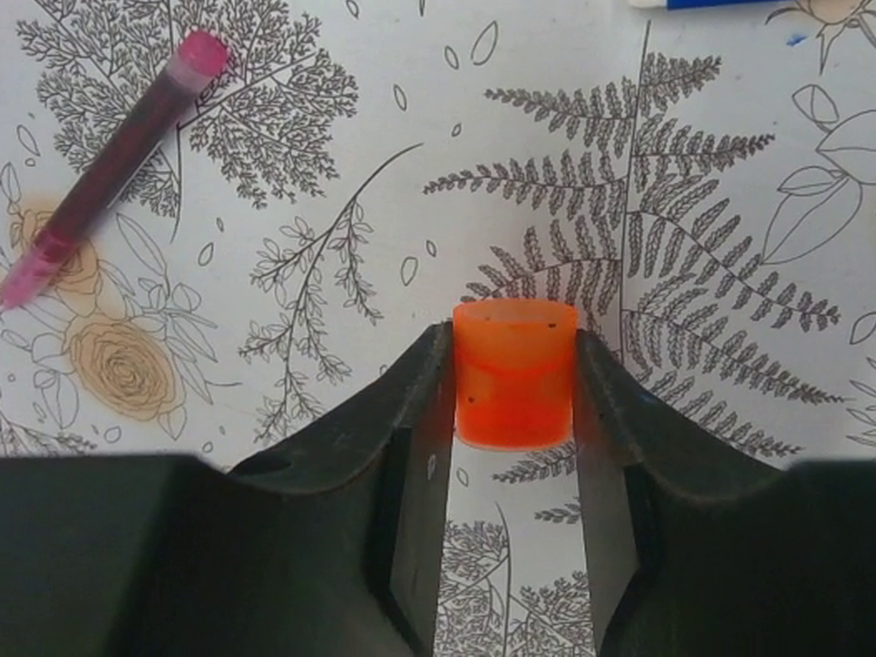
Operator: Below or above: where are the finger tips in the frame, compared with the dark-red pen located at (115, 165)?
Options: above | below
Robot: below
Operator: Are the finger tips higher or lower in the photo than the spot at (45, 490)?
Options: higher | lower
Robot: higher
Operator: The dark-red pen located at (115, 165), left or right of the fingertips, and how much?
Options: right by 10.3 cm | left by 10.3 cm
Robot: left by 10.3 cm
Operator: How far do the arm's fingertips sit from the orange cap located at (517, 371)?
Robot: 1.2 cm
